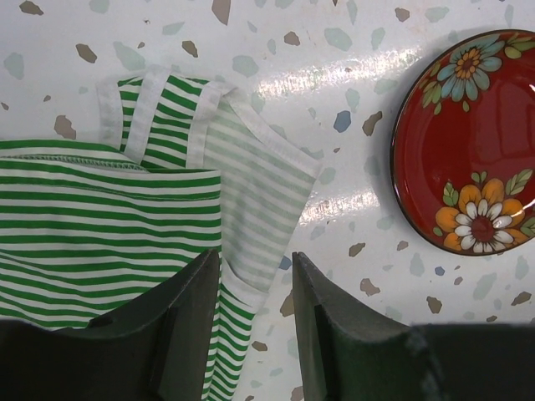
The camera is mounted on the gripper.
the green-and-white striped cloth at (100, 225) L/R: Left.
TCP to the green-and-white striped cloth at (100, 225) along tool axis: 2.0 inches.
